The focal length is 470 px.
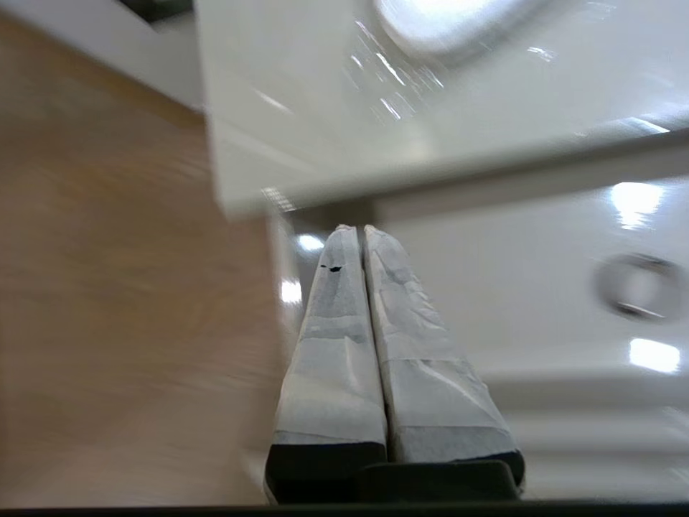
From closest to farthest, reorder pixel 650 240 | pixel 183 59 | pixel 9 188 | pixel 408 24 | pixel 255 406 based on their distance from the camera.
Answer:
pixel 408 24
pixel 650 240
pixel 183 59
pixel 255 406
pixel 9 188

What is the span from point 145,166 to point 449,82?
101.1 cm

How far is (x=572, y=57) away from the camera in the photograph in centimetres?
35.0

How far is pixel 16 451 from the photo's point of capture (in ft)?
4.13

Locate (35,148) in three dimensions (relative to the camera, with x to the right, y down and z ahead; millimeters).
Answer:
(-888, -315, 1298)

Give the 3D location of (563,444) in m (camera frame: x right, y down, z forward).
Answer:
(0.244, 0.207, 0.531)

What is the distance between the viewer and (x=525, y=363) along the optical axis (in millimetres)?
544

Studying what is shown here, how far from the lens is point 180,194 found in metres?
1.15

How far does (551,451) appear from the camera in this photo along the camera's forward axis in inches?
21.01

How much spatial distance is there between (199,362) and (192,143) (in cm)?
54.0

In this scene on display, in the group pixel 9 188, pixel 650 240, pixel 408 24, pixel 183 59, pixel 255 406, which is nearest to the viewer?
pixel 408 24

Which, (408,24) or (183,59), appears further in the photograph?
(183,59)

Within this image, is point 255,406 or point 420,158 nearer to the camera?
point 420,158

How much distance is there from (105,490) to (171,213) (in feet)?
2.43

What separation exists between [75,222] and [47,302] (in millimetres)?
237

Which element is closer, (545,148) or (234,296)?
(545,148)

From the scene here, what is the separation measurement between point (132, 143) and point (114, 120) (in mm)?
93

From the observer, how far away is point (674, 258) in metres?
0.51

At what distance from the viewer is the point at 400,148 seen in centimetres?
38.4

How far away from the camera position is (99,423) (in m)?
1.18

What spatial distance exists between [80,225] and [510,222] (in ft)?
3.73

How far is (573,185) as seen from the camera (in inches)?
21.18

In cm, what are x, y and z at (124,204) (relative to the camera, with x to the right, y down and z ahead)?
(-57.5, -14.1, 119.6)
